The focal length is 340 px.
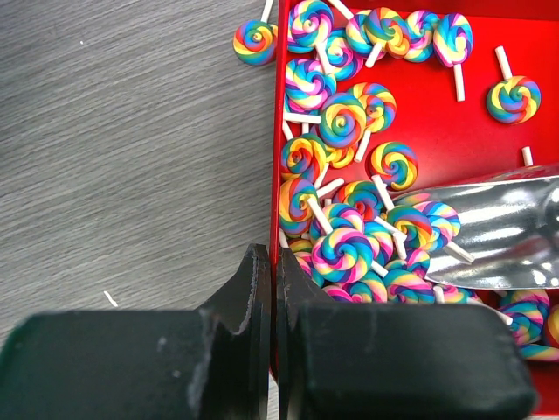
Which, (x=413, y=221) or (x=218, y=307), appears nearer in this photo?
(x=218, y=307)

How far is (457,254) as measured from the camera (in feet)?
0.533

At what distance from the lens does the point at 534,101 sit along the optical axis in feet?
0.575

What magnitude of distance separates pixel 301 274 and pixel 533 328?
14.0 cm

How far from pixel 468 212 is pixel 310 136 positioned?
0.084 m

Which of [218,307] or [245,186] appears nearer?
[218,307]

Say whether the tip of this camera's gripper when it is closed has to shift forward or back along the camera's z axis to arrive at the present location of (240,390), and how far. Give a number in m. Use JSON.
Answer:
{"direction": "back", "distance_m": 0.092}

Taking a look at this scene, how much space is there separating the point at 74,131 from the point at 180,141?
0.061 m

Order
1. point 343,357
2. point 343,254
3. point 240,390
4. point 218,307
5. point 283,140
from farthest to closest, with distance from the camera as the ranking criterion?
point 283,140
point 343,254
point 218,307
point 240,390
point 343,357

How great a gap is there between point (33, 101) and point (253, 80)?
126mm

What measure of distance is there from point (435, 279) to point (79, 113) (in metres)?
0.210

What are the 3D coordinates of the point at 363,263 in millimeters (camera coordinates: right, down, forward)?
(37, 23, 153)

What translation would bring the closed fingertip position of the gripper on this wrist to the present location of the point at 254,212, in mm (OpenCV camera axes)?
(-11, -18, 41)

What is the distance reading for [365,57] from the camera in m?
0.174

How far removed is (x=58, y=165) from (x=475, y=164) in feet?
0.751

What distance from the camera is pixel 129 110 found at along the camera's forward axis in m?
0.192

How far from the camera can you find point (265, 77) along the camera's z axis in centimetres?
19.2

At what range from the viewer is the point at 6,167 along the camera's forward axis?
192 mm

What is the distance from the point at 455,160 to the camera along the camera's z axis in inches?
7.11

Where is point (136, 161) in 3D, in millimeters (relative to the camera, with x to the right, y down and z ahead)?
(-81, -28, 192)

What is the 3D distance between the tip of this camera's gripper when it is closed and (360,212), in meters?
0.049

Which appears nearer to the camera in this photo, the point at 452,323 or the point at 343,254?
the point at 452,323

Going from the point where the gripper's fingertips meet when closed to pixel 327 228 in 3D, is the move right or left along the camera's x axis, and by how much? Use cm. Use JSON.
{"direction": "right", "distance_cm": 2.5}

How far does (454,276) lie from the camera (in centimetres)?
16.3

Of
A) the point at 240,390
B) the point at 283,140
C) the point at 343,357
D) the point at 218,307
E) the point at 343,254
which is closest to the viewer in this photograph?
the point at 343,357

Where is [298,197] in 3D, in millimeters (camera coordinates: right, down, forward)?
(8, -7, 162)

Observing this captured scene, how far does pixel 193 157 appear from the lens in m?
0.191
